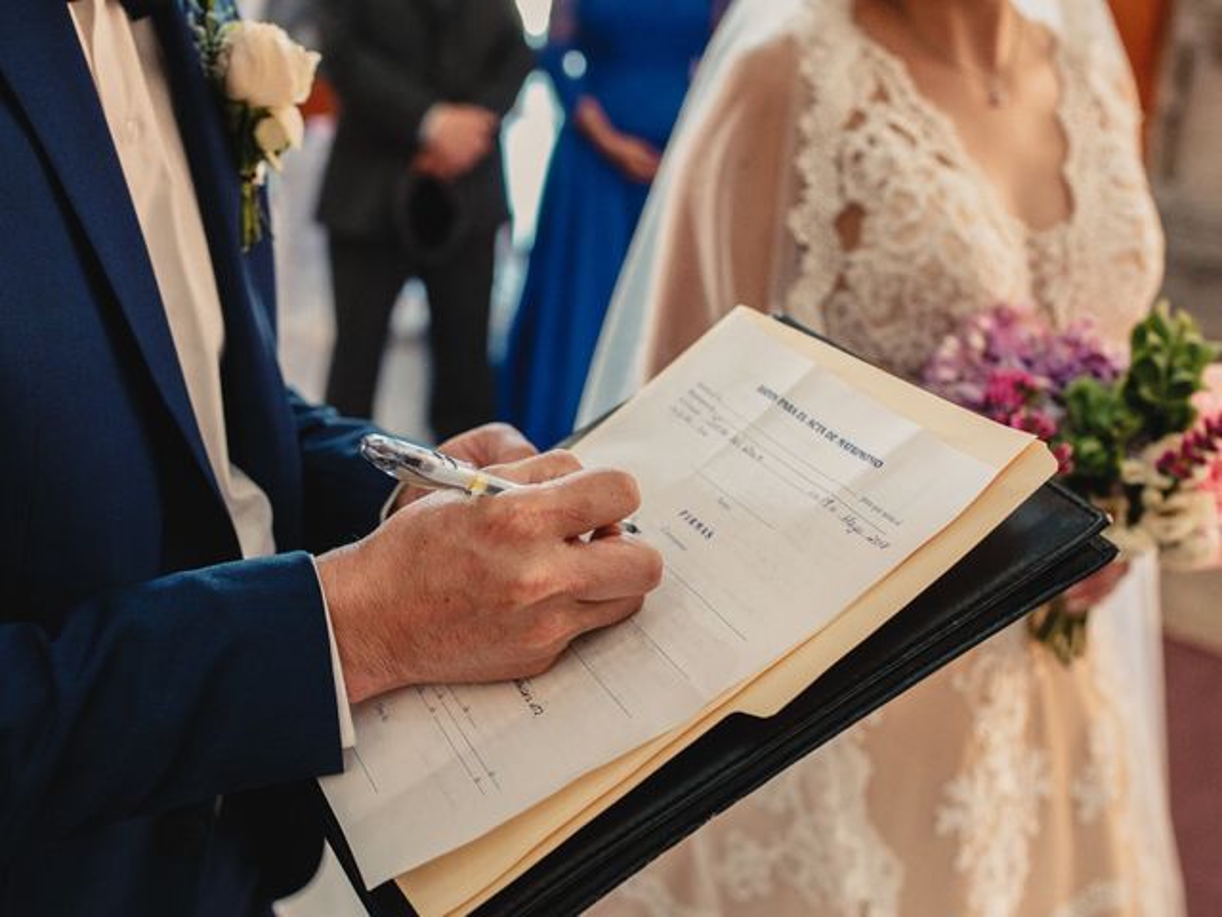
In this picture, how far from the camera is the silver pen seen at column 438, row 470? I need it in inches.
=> around 33.2 inches
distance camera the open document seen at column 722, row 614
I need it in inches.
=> around 33.4 inches
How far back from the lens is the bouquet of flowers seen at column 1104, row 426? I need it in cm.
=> around 125.0 centimeters
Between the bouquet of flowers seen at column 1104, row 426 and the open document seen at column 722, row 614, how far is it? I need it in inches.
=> around 19.2 inches
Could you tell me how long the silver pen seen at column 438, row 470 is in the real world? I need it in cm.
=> around 12.3 centimeters
